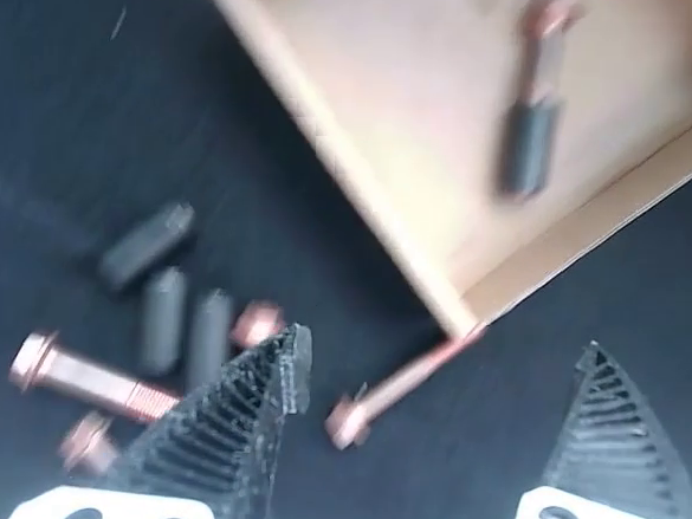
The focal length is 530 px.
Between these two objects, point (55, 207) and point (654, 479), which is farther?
point (55, 207)

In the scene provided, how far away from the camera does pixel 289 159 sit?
8.88 inches

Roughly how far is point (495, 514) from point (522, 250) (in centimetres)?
12.6

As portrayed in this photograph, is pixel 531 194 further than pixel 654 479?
Yes

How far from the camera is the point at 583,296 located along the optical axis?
23.9 centimetres

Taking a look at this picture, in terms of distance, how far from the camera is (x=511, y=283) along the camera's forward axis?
21.8 cm

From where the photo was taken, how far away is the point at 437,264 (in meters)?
0.230

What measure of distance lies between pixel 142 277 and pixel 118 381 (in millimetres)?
45

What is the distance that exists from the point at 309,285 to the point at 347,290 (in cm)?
1.7

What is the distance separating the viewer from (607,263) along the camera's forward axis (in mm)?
238

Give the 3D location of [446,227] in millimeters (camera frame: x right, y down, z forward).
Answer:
(43, -14, 229)

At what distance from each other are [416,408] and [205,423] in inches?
6.18

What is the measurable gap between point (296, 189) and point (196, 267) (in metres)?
0.054

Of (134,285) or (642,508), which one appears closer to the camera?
(642,508)

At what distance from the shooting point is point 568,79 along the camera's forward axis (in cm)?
22.8

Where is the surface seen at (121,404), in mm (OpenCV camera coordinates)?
(-95, 62, 226)

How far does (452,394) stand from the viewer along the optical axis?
0.241 m

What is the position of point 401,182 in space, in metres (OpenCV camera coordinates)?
(0.023, -0.032, 0.225)

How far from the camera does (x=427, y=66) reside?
0.223 meters

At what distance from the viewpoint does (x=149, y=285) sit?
22.6cm

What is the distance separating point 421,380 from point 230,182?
0.121 metres
